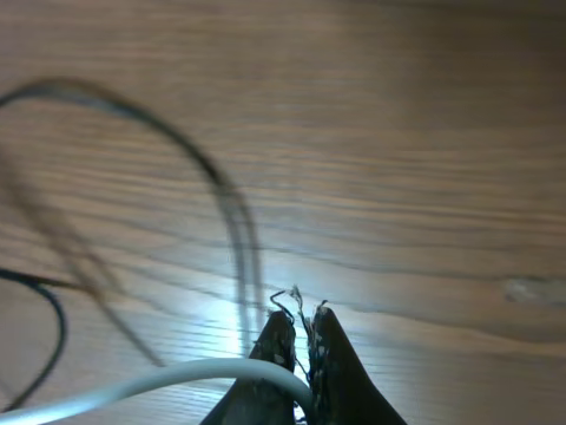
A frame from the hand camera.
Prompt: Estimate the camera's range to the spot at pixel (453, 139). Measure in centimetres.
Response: The depth is 20.8 cm.

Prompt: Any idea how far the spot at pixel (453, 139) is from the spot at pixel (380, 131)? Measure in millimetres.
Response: About 40 mm apart.

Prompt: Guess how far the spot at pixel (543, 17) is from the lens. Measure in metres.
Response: 0.191 m from the camera.

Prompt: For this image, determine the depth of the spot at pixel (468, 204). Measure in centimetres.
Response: 21.1 cm, roughly.

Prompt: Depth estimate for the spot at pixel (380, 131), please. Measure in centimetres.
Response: The camera is 21.4 cm from the spot at pixel (380, 131).

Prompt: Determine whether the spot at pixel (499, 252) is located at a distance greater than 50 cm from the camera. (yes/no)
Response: no

